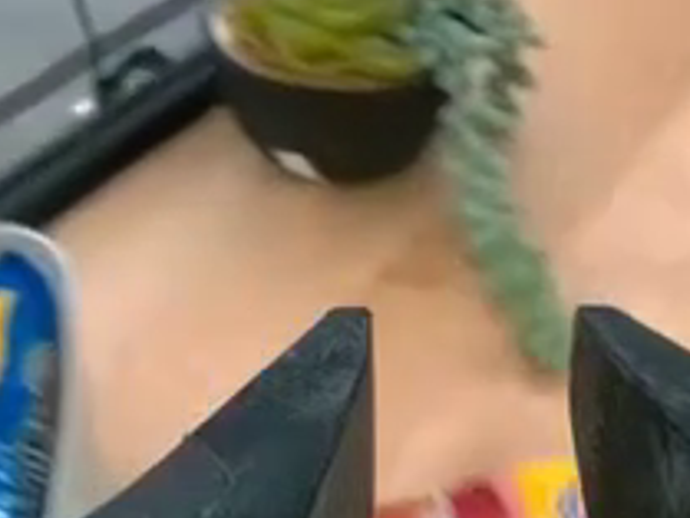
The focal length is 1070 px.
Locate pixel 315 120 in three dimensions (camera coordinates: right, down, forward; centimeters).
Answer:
(-1.0, -4.9, 37.0)

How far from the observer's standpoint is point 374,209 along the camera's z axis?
40.0cm

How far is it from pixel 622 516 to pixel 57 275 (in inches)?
8.05

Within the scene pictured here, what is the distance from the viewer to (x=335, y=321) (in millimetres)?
103

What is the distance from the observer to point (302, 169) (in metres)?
0.397

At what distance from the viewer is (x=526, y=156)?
0.420 m

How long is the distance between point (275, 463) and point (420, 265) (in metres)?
0.308

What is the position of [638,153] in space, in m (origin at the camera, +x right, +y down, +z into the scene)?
(0.117, -0.042, 0.419)

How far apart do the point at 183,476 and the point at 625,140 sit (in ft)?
1.247

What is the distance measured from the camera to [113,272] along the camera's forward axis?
38.1cm

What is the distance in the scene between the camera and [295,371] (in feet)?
0.291

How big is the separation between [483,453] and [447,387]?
27mm

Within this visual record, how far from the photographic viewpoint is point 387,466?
31.8 centimetres

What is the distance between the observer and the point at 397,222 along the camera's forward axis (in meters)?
0.395

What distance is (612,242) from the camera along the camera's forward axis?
384 millimetres

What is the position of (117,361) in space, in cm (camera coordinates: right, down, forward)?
(-7.3, 3.2, 35.1)

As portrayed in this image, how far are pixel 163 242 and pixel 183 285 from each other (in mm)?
24
